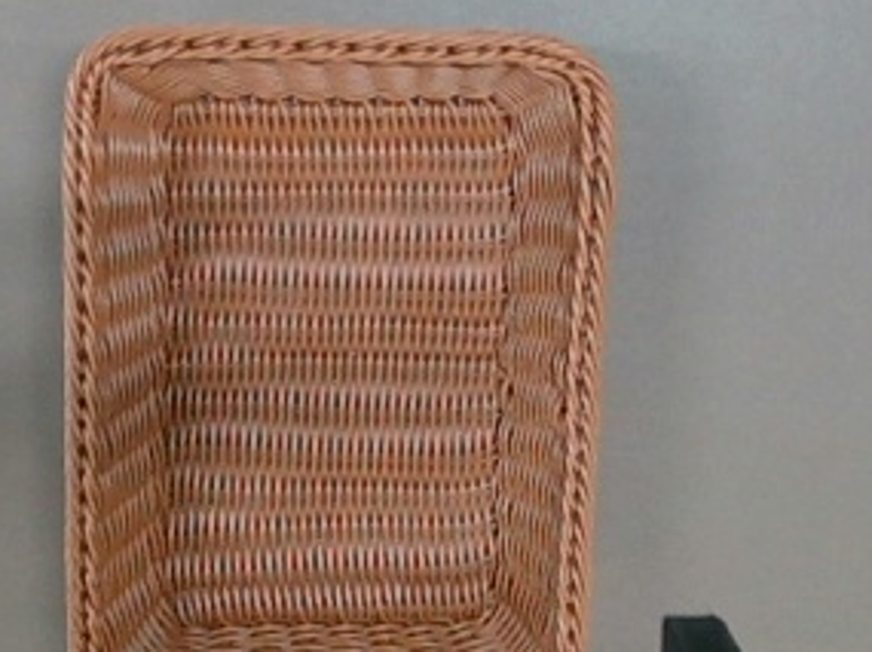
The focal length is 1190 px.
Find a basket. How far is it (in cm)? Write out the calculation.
Pixel: (335, 234)
Endpoints: (67, 383), (599, 394)
Size in pixels = √((599 − 67)² + (394 − 383)²) = 532 px
Physical size ≈ 24.1 cm
Distance from the camera = focal length × physical size ÷ size in pixels = 1190 × 24.1 ÷ 532 = 53.9 cm
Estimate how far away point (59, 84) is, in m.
0.58
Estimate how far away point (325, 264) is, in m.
0.59
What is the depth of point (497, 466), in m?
0.60
